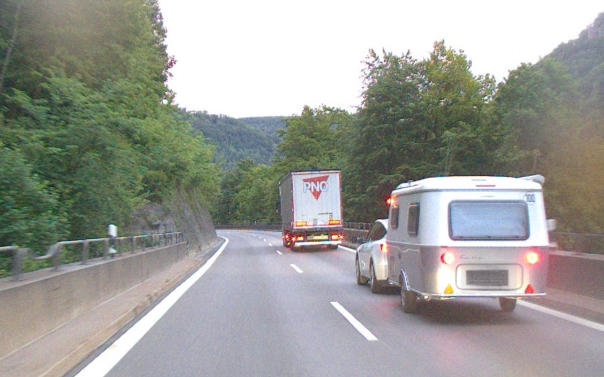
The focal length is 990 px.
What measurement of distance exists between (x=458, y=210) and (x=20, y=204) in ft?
66.0

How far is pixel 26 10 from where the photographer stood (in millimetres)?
50704

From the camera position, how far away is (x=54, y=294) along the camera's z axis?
42.8 feet

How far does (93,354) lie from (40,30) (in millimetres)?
36444

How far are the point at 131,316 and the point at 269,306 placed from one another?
3.49 m

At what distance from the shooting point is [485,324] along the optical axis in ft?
49.2

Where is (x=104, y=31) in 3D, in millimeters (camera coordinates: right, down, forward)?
(-9265, -7016, 46314)

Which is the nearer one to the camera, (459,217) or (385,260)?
(459,217)

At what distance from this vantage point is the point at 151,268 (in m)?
26.2

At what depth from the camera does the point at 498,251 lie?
47.3 ft

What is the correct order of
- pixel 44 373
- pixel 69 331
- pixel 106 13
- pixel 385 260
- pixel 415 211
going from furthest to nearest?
pixel 106 13 → pixel 385 260 → pixel 415 211 → pixel 69 331 → pixel 44 373

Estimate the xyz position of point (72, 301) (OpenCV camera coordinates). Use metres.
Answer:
(-3.39, 1.59, 14.41)

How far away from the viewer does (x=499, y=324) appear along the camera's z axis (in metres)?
14.7

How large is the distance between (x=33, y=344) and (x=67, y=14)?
118 feet

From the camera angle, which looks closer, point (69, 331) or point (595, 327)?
point (69, 331)

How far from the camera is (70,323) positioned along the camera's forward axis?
14017mm

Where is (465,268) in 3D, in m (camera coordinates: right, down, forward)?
(2.38, 1.12, 14.40)

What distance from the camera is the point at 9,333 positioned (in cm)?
1055

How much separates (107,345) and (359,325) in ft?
13.9

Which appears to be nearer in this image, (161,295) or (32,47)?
(161,295)

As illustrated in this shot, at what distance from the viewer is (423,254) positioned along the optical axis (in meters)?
15.5

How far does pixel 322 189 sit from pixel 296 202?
4.67 ft

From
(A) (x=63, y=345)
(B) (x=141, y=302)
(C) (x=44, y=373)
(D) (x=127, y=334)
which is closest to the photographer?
(C) (x=44, y=373)
